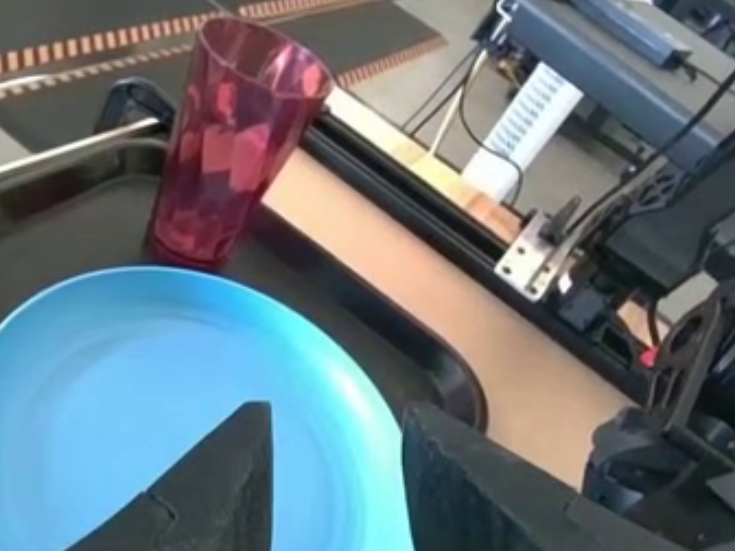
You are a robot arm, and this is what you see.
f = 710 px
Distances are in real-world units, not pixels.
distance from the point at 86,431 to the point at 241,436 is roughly 0.30 m
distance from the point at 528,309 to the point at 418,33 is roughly 3.83 m
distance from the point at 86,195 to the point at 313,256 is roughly 0.18 m
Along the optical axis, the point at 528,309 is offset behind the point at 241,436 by 0.61 m.
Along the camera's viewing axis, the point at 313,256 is 0.57 m out.
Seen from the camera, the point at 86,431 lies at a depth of 0.35 m.
